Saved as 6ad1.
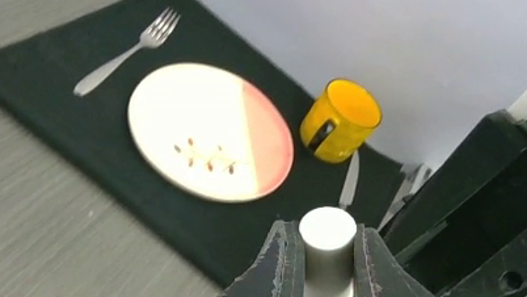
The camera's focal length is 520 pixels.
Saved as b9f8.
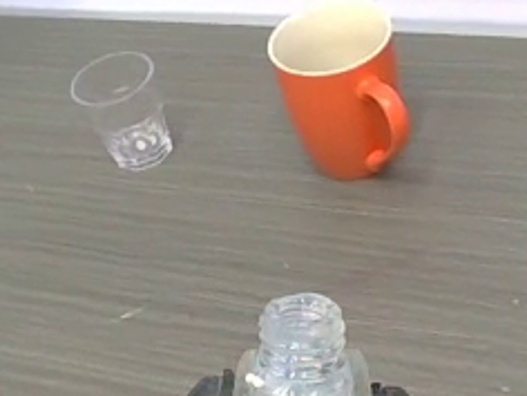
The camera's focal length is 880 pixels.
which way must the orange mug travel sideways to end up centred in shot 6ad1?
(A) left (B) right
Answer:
(A)
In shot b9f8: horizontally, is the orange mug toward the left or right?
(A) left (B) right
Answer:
(B)
